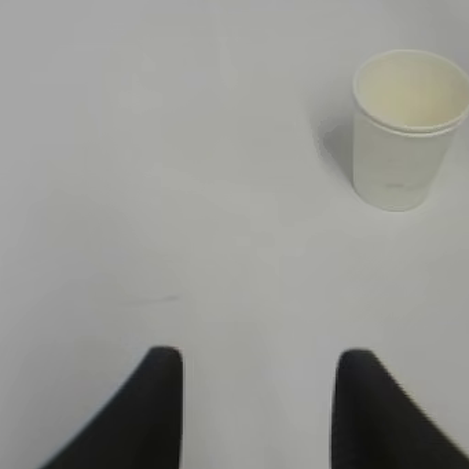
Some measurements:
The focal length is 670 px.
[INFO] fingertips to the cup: 34.8 centimetres.
